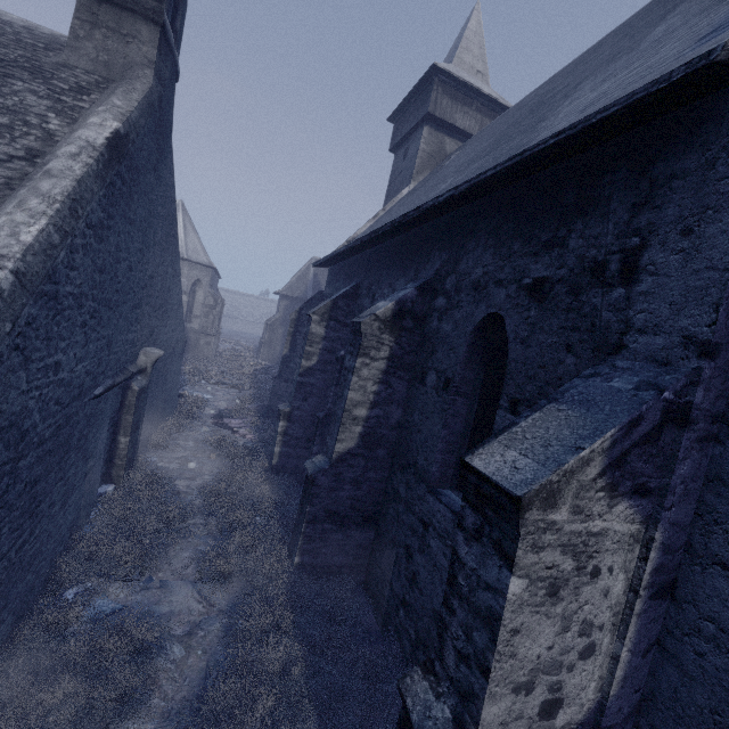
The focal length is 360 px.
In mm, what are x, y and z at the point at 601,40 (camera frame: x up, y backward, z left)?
(7870, -8852, -5767)

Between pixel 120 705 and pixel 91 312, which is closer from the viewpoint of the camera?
pixel 120 705

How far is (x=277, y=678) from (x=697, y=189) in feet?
21.8

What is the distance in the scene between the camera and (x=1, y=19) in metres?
6.39

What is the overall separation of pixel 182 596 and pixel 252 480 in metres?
4.01

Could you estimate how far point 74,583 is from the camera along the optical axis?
557 cm

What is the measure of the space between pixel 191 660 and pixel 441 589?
3.46 metres

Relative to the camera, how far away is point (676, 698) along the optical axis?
2697 mm

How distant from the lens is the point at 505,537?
8.07ft

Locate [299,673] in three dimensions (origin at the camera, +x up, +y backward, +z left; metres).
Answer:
(-4.02, -4.73, 0.85)

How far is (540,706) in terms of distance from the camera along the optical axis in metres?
2.62

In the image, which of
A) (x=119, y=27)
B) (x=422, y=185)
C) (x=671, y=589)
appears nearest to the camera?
(x=671, y=589)

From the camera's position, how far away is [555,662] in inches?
103

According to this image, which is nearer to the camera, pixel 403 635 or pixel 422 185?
pixel 403 635

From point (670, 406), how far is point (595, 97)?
4096mm

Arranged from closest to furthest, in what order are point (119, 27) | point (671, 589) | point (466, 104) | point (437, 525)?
point (671, 589), point (437, 525), point (119, 27), point (466, 104)

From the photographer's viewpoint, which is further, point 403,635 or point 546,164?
point 403,635

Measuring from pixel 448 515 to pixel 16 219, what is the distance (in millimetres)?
5883

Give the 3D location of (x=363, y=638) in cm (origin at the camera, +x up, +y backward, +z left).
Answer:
(-441, -587, 1)

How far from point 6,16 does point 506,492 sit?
11.0 m

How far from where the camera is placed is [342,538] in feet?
22.1

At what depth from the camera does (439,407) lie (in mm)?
5621

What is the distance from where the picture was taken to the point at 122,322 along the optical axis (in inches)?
282
